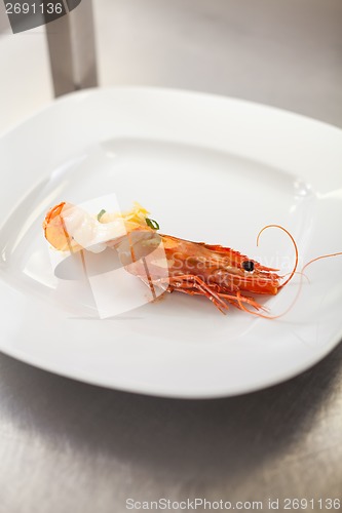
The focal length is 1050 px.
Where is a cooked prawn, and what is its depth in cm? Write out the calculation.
Pixel: (177, 258)
Edge pixels: (45, 219), (277, 290)
Apparent size = √((277 - 45)² + (290 - 219)²) = 243 px
Real size ≈ 13.5 cm
Depth = focal length × real size / apparent size = 1050 × 13.5 / 243 = 58.3 cm
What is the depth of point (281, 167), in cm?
65.0
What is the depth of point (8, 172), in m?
0.629
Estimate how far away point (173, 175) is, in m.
0.656
